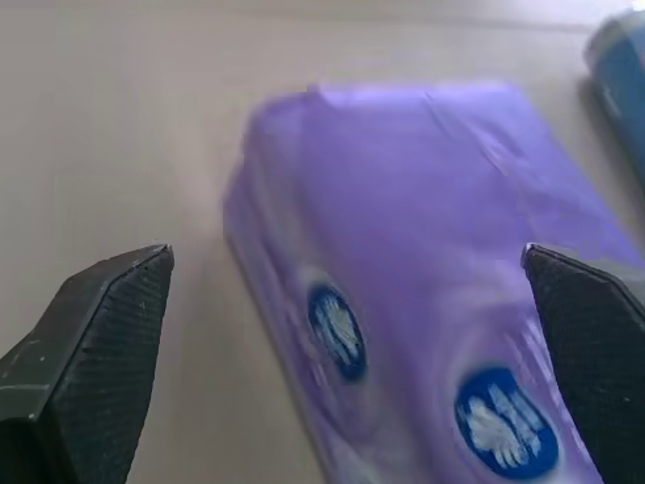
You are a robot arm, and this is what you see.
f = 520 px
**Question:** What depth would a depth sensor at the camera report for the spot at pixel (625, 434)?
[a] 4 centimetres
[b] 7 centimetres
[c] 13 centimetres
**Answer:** [b] 7 centimetres

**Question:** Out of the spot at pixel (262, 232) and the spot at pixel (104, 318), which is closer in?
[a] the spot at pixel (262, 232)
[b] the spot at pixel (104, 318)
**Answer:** [b] the spot at pixel (104, 318)

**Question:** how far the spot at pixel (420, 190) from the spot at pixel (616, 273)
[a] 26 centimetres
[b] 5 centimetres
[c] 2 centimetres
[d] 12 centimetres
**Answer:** [b] 5 centimetres

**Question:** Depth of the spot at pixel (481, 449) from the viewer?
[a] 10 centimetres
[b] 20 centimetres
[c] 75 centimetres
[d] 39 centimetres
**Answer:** [a] 10 centimetres

